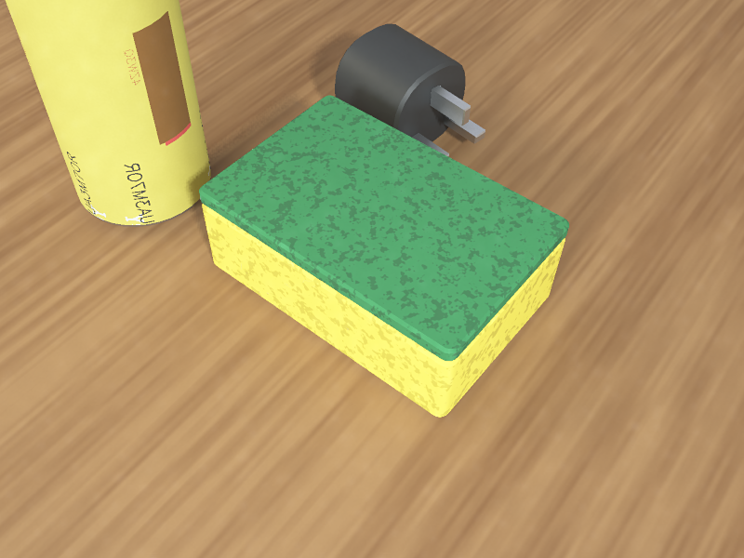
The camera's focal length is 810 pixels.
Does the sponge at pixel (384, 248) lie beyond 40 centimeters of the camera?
nope
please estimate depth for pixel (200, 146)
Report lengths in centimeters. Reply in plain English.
The depth is 30.7 centimeters.
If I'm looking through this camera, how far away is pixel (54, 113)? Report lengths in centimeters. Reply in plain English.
Roughly 27.6 centimeters.
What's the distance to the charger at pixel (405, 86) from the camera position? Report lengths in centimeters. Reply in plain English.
Its depth is about 31.5 centimeters.
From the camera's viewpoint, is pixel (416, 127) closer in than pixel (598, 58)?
yep
